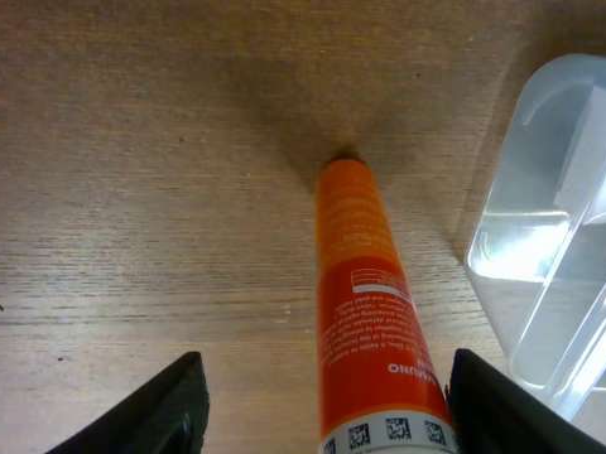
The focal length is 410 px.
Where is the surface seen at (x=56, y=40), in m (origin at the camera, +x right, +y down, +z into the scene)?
(-0.092, -0.070, 0.160)

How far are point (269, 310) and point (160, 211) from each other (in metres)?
0.08

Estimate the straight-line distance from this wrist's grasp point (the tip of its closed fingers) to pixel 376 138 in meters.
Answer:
0.11

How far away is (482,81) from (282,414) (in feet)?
0.76

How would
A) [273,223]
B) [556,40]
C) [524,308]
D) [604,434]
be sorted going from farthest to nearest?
[604,434]
[524,308]
[273,223]
[556,40]

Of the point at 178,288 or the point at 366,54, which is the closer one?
the point at 366,54

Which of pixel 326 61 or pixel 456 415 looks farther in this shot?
pixel 326 61

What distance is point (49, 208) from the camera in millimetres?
196

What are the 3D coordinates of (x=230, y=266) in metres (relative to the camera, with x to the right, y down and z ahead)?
(-0.037, 0.020, 0.212)

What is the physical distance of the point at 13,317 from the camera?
9.02 inches

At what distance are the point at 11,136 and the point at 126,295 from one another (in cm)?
9.0

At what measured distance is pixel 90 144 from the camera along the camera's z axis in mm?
180

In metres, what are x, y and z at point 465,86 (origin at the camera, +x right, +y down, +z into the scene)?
(0.067, -0.058, 0.165)

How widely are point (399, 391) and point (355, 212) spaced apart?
7.4cm

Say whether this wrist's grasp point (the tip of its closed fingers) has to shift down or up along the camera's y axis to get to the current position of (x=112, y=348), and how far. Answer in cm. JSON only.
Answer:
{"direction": "down", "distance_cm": 3.6}

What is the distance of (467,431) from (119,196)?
0.17 m

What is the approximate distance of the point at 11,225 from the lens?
0.20 meters

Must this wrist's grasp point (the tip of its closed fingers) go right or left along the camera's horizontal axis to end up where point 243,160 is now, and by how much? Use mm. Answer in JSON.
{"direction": "left", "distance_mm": 32}

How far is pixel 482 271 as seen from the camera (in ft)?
0.70

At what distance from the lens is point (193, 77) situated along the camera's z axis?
0.543 ft

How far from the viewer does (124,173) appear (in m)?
0.19

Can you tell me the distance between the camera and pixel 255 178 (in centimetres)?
18.7

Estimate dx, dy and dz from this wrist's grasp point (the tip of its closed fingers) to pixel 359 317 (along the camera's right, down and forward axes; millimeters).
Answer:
(8, -12, 3)

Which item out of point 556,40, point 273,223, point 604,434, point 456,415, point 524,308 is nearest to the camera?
point 456,415

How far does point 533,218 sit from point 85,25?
21.1cm

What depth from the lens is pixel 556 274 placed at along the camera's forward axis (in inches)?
8.36

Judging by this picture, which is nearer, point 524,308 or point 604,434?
point 524,308
